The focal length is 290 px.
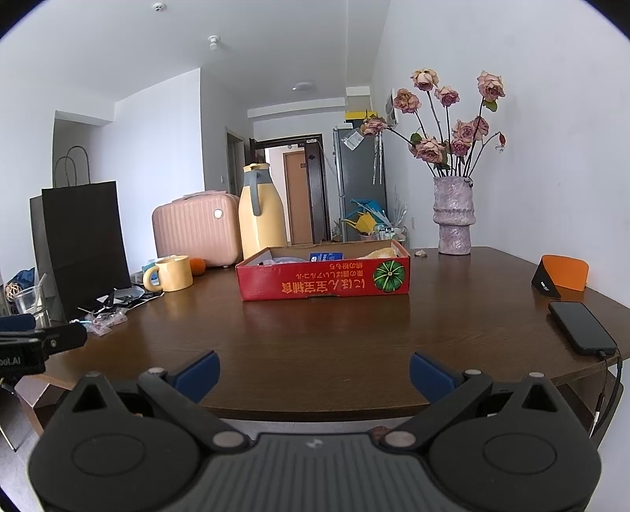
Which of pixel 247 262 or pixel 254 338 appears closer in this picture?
pixel 254 338

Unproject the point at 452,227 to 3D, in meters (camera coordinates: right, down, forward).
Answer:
(0.416, -0.168, 0.811)

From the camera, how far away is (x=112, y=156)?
2830mm

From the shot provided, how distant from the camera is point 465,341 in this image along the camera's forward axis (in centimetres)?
33.6

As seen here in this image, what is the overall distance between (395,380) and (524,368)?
15.3cm

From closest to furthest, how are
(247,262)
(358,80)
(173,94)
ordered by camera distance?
(247,262) < (173,94) < (358,80)

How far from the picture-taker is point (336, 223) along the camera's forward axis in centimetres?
492.7

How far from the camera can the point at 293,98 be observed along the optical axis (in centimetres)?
402.4

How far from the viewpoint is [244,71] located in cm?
285.6

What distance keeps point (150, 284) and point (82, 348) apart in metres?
0.297

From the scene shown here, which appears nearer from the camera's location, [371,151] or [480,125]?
[480,125]

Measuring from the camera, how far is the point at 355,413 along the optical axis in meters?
0.241

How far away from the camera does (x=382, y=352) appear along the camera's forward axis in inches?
13.29

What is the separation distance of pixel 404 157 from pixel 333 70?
1.970 metres

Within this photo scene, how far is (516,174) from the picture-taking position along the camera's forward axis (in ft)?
2.307

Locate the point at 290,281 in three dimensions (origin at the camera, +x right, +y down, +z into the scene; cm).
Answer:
(-4.8, -0.3, 56.0)

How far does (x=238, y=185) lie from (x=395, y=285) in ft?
13.348

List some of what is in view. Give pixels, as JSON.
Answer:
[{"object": "blue-white pack", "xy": [325, 257]}]
